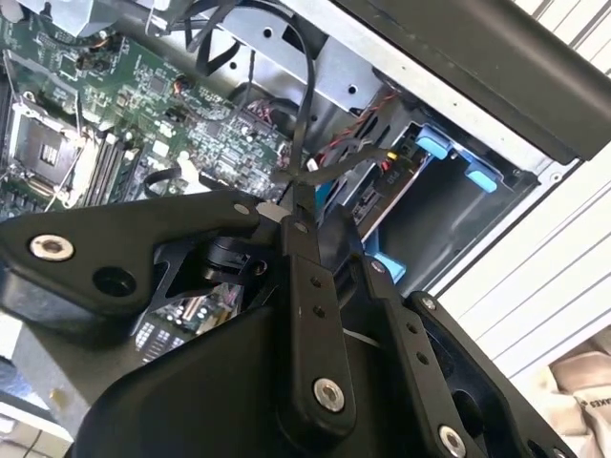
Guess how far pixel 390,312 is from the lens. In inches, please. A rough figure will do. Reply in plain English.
The camera is separated from pixel 390,312 by 4 inches.
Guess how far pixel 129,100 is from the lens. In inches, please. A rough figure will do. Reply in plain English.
The camera is separated from pixel 129,100 by 13 inches.
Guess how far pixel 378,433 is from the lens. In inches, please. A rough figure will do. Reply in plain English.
The camera is separated from pixel 378,433 by 3 inches.
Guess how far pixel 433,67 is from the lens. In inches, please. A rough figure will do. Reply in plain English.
The camera is separated from pixel 433,67 by 6 inches.
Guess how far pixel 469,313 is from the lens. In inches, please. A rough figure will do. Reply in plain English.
The camera is separated from pixel 469,313 by 17 inches.
